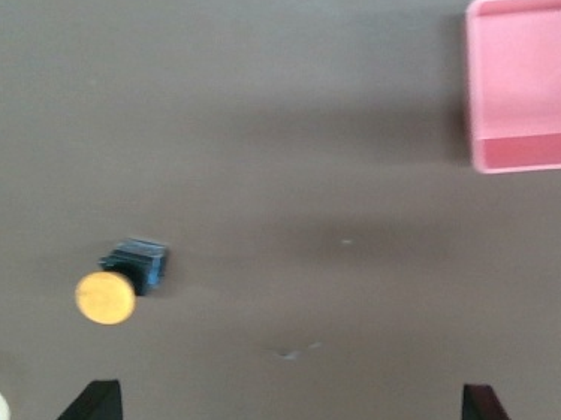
Relative to the gripper, the yellow button is on the left.
The fingertips would draw level with the yellow button after a forward move of 9.1 inches.
